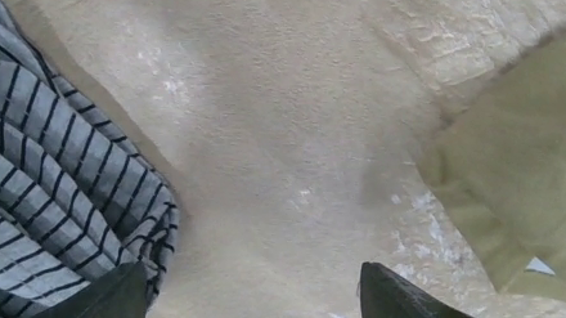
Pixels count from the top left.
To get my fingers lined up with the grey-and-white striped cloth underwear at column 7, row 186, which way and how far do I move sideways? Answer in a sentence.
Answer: Taken left-right from the claw, the grey-and-white striped cloth underwear at column 7, row 186 is located 6.4 centimeters to the left.
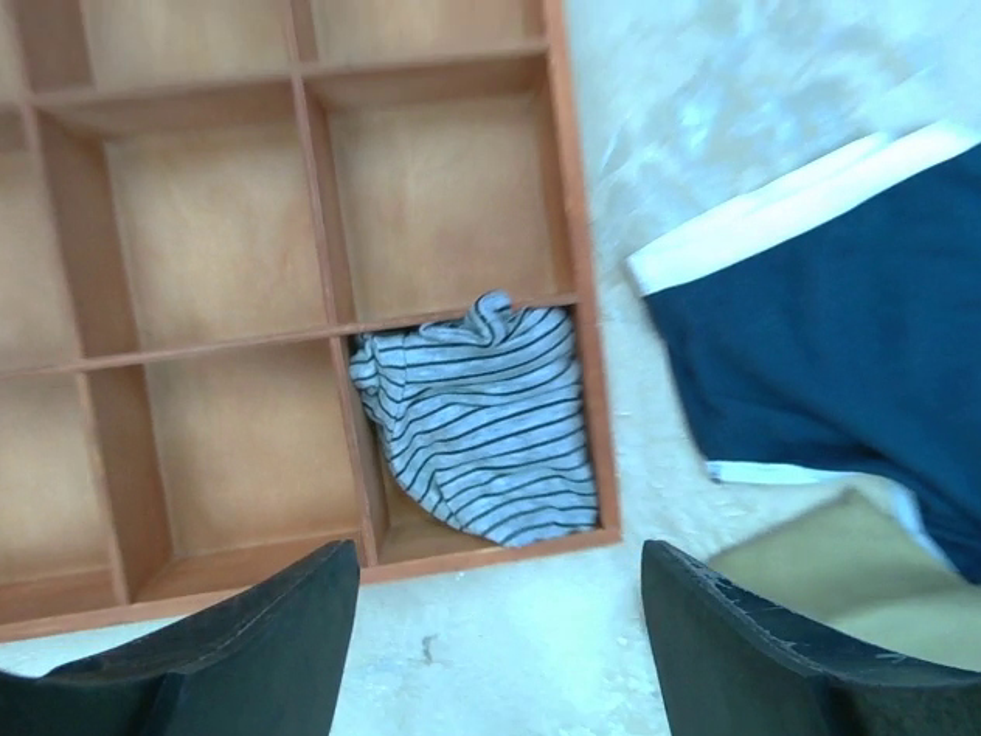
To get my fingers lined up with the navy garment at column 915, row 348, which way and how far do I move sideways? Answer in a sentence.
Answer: Taken left-right from the claw, the navy garment at column 915, row 348 is located 17.9 centimeters to the right.
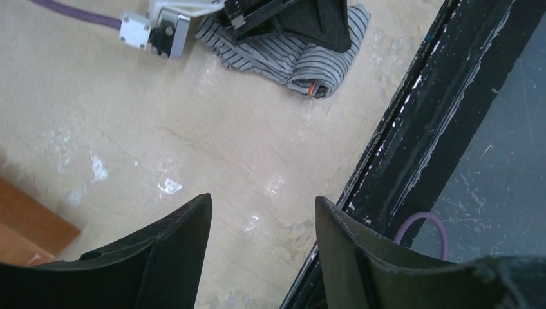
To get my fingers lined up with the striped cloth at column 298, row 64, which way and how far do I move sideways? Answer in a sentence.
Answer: Taken left-right from the claw, the striped cloth at column 298, row 64 is located 2.9 centimeters to the right.
